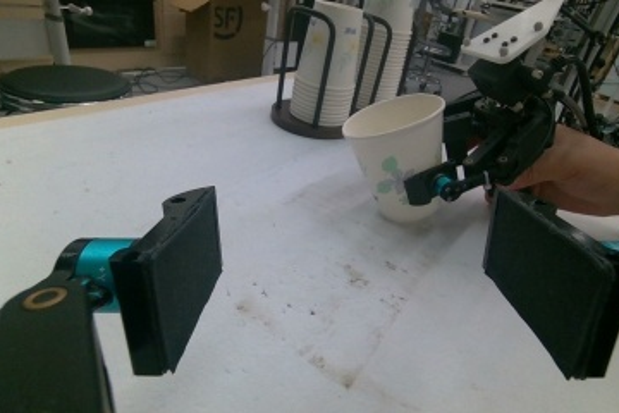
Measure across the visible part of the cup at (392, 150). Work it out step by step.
True span ≈ 10.2 cm
Edge pixels: (390, 218), (394, 98)
Apparent span = √((394 - 390)² + (218 - 98)²) = 120 px
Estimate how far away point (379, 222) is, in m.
0.304
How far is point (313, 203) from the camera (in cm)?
31.1
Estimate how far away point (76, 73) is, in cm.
109.2
